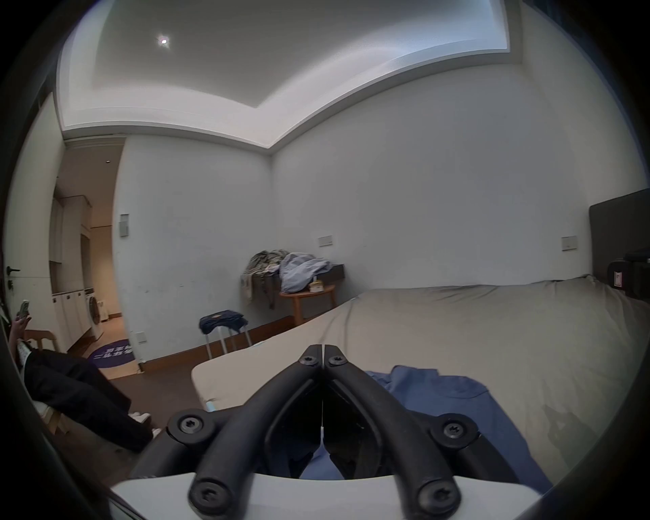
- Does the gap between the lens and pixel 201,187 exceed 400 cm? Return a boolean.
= False
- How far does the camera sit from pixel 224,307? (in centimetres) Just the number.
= 176.9
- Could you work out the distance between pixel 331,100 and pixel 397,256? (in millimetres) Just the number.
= 1688
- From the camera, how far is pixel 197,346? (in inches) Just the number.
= 58.5
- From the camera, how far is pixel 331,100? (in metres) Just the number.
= 1.525
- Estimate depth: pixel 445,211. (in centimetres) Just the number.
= 121.0
